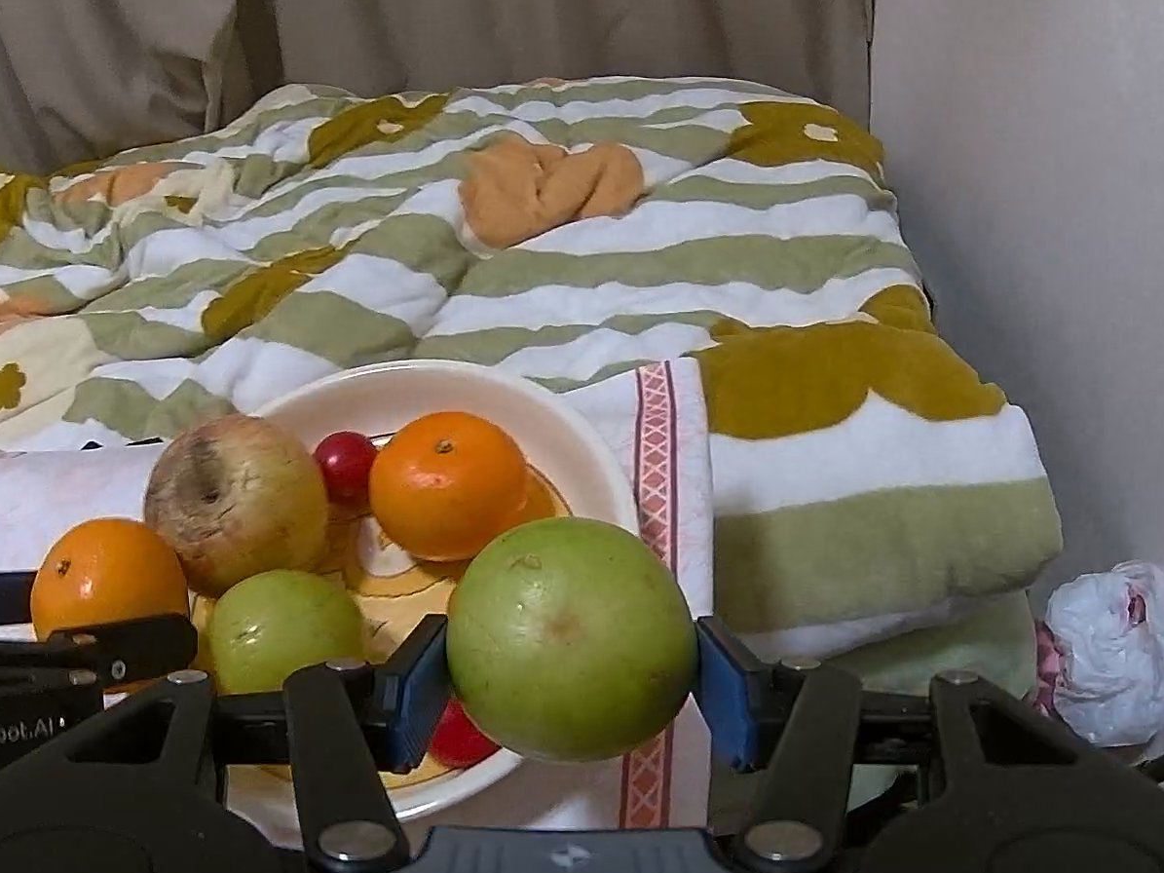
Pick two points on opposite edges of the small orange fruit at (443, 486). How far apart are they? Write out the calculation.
Actual span ≈ 5.8 cm
Edges: (385, 533), (508, 436)
Span in the image = √((508 − 385)² + (533 − 436)²) = 157 px
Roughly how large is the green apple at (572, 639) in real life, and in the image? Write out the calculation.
Actual span ≈ 4.4 cm
Edges: (448, 639), (695, 639)
Span in the image = 695 − 448 = 247 px
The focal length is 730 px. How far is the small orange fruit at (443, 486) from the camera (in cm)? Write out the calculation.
Depth = focal length × actual span ÷ span in the image = 730 × 5.8 ÷ 157 = 27.0 cm
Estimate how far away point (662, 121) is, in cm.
92.7
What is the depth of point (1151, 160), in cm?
41.4
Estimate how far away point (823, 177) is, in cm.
77.2
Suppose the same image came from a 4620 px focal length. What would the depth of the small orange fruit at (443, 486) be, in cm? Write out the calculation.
Depth = focal length × actual span ÷ span in the image = 4620 × 5.8 ÷ 157 = 170.7 cm
